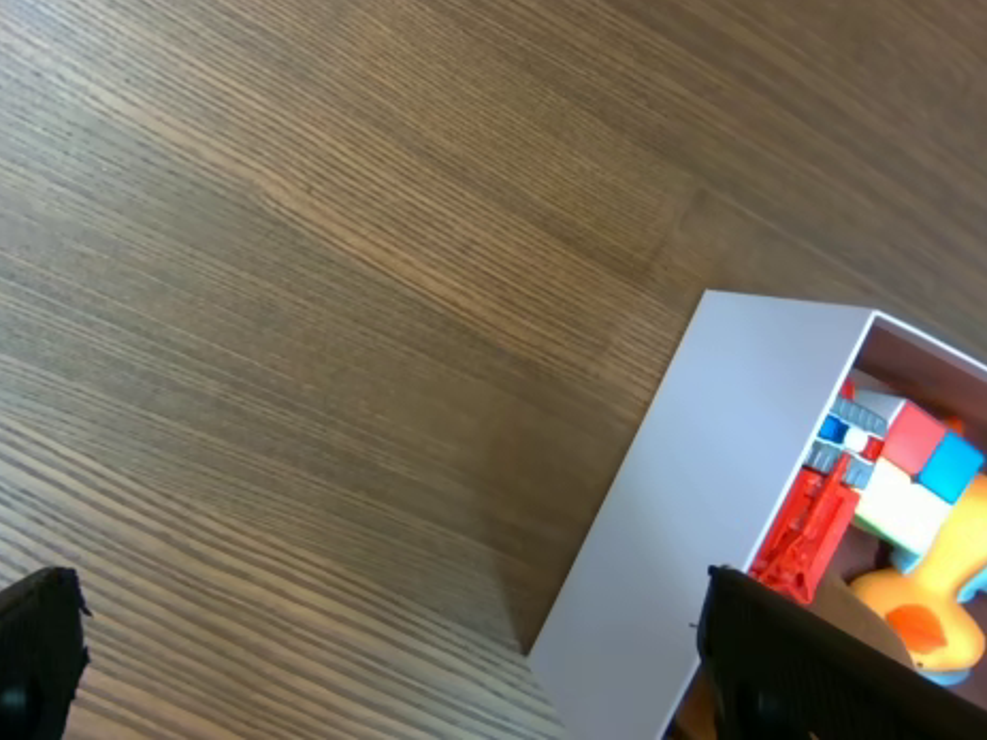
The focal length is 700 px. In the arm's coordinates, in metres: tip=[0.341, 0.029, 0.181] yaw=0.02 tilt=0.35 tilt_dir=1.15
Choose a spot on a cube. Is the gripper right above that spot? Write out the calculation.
Cube: at (956, 461)
Spot straight below the gripper: (320, 373)
Offset right in the image ≈ 0.255 m
Offset up in the image ≈ -0.032 m
Image right, in the arm's axes = (cos(yaw), sin(yaw)) = (cos(0.02), sin(0.02)) = (1.000, 0.020)
Image up, in the arm's axes = (-sin(yaw), cos(yaw)) = (-0.020, 1.000)
Move = offset right × image right + offset up × image up = 0.255 × (1.000, 0.020) + (-0.032) × (-0.020, 1.000) = (0.256, -0.027) m
New position = tip + move = (0.341, 0.029) + (0.256, -0.027) = (0.597, 0.002) m
Length of the move = √(0.256² + (-0.027)²) = 0.257 m
Lined up (within 0.02 m)? 0.257 ≥ 0.02, so no
